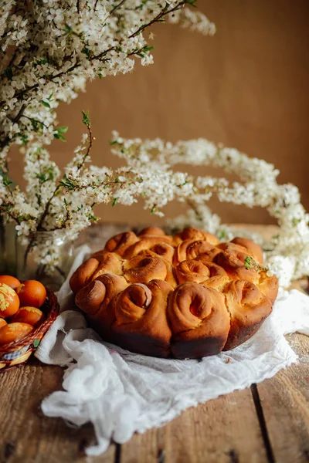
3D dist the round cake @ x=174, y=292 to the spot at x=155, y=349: 78 mm
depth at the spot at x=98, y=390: 808 mm
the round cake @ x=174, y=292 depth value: 864 mm
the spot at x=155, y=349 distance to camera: 866 mm
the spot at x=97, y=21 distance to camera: 863 mm
